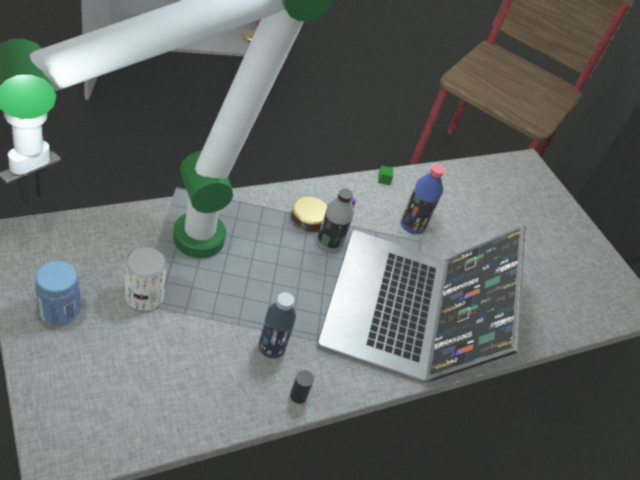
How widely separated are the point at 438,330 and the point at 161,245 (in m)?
0.601

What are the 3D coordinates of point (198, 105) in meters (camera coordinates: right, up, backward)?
(-0.493, 0.546, -2.929)

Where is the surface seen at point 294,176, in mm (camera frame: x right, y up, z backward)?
(-98, 244, -2768)

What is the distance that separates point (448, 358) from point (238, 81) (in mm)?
655

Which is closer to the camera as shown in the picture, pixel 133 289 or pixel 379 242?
pixel 133 289

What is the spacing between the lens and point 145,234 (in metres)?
1.520

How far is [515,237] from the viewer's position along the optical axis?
150.0 cm

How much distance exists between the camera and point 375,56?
3446 millimetres

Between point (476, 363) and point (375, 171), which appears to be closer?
point (476, 363)

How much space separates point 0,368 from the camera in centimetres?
199.8

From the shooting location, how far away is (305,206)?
162.4cm

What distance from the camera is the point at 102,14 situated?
9.225 feet

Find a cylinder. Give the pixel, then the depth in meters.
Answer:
(301, 386), 1.286 meters

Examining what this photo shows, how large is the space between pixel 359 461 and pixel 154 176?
4.104 ft

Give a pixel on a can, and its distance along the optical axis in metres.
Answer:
[145,278], 1.314 metres

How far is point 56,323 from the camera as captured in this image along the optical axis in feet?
4.342

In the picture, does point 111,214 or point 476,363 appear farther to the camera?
point 111,214

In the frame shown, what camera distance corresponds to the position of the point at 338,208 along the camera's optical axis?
1.509m

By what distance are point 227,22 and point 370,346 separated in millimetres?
678
